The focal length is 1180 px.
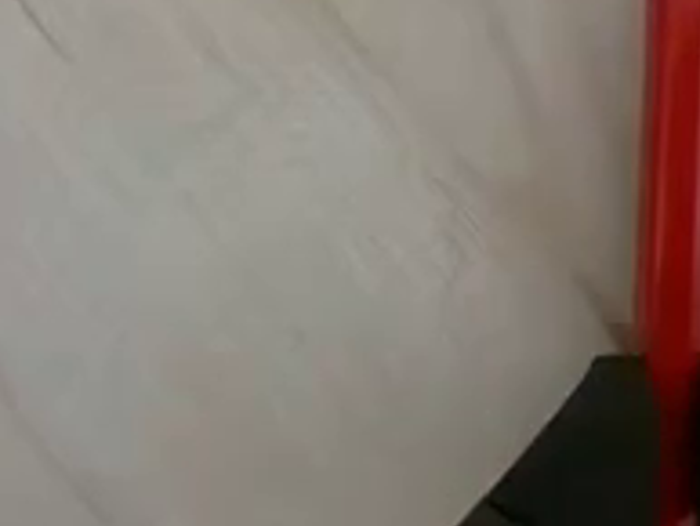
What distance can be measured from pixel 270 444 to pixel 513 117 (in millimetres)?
38

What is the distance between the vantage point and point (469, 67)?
10.4 cm

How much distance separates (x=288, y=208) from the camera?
109 mm

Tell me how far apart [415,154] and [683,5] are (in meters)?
0.03

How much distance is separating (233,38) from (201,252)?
20 millimetres

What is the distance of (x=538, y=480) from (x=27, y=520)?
61 mm

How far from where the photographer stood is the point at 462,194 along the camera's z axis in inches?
4.14

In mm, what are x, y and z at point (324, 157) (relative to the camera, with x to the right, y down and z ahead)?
(-2, -10, 108)

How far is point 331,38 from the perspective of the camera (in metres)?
0.11

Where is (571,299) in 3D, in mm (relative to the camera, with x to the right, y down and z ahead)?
(20, 3, 104)

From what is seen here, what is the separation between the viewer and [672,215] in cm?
9.9

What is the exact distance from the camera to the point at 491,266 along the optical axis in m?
0.10

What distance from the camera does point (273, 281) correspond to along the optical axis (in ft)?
0.36

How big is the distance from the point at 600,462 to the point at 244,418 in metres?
0.04

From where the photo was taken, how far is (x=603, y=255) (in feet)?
0.34

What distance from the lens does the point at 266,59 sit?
0.11 m

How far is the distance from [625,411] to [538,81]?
3.1cm

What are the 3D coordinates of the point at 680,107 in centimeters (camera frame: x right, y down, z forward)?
(2.8, -1.3, 9.8)
